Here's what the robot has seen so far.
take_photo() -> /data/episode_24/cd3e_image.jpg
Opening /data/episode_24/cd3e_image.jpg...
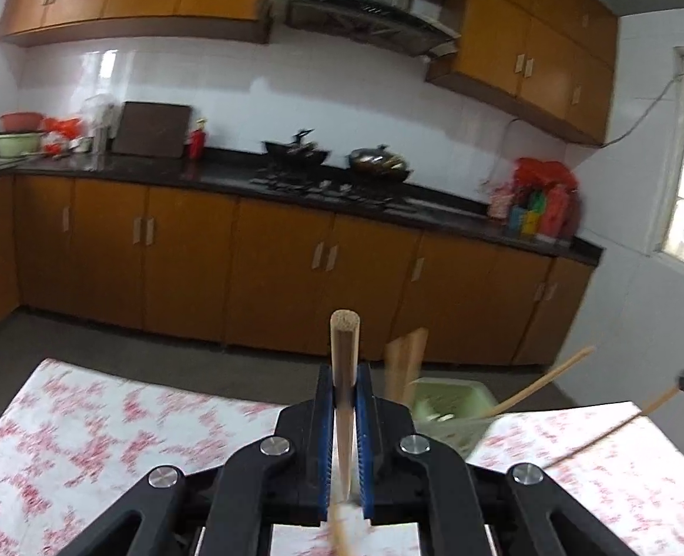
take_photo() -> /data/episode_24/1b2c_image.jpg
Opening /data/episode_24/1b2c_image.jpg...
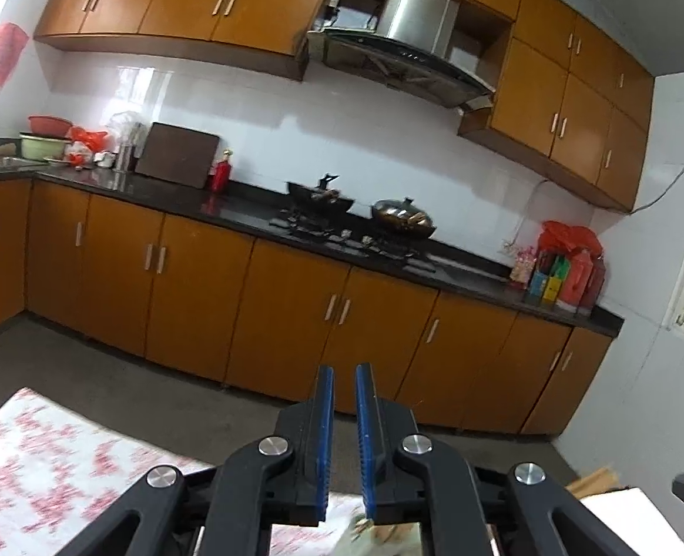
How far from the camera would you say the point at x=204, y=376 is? Approximately 1.44 metres
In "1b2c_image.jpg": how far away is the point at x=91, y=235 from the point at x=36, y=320 Approximately 0.64 metres
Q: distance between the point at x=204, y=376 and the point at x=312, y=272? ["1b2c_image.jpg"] Approximately 0.66 metres
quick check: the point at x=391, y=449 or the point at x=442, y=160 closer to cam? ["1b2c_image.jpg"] The point at x=391, y=449
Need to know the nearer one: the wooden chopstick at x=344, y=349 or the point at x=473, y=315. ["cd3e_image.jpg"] The wooden chopstick at x=344, y=349
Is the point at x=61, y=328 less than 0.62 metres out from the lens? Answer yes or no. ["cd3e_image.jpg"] No
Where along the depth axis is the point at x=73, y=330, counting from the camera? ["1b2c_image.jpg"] Approximately 1.33 metres
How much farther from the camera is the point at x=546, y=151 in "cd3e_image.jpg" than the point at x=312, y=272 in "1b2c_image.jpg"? 0.65 metres
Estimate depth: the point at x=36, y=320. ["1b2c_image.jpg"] Approximately 1.32 metres
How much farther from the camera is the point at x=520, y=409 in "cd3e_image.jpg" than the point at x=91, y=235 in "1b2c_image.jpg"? 0.35 metres
